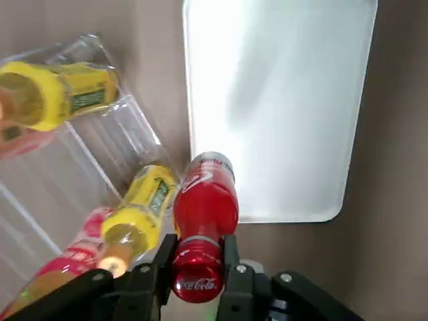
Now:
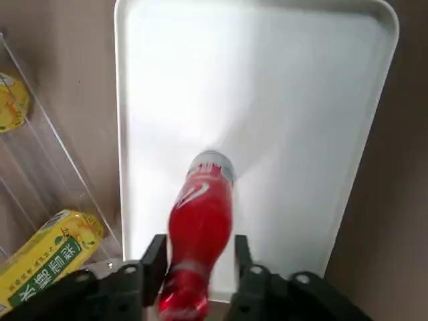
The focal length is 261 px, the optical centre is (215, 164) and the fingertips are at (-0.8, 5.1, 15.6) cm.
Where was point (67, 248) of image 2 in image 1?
[162, 187]
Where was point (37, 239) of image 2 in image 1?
[138, 184]
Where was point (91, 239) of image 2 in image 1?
[172, 182]
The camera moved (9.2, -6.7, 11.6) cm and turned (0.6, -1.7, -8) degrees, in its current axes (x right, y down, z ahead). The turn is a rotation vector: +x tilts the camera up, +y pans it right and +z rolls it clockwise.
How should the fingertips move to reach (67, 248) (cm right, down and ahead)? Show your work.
Match in image 1: (162, 187)
Lens distortion: small
Without the rotation = (162, 187) rotated by (-0.6, 1.7, 8) degrees = (167, 183)
Disparity in x = 167 − 67 = 100 px
Pixels from centre = 167 − 215 = -48 px
Depth = (focal length × move right − pixels from centre × move ahead) ÷ disparity = (261 × 9.2 − (-48) × 11.6) ÷ 100 = (2401.2 − (-556.8)) ÷ 100 = 2958 ÷ 100 = 29.6 cm
Right of the camera ≈ -16.9 cm
Down from the camera ≈ 9.7 cm
Offset = (right, down, depth) − fingertips = (-16.9, 9.7, 29.6) − (-0.8, 5.1, 15.6) = (-16.1, 4.6, 14.0) cm
Between the fingers? no
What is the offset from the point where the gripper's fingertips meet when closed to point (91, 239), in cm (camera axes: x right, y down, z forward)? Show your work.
Match in image 1: (172, 182)
Lens distortion: small
Without the rotation = (172, 182) rotated by (-0.6, 1.7, 8) degrees = (178, 179)
Disparity in x = 178 − 91 = 87 px
Pixels from centre = 178 − 215 = -37 px
Depth = (focal length × move right − pixels from centre × move ahead) ÷ disparity = (261 × 9.2 − (-37) × 11.6) ÷ 87 = (2401.2 − (-429.2)) ÷ 87 = 2830.4 ÷ 87 = 32.5 cm
Right of the camera ≈ -15.6 cm
Down from the camera ≈ 9.4 cm
Offset = (right, down, depth) − fingertips = (-15.6, 9.4, 32.5) − (-0.8, 5.1, 15.6) = (-14.8, 4.3, 16.9) cm
Between the fingers? no
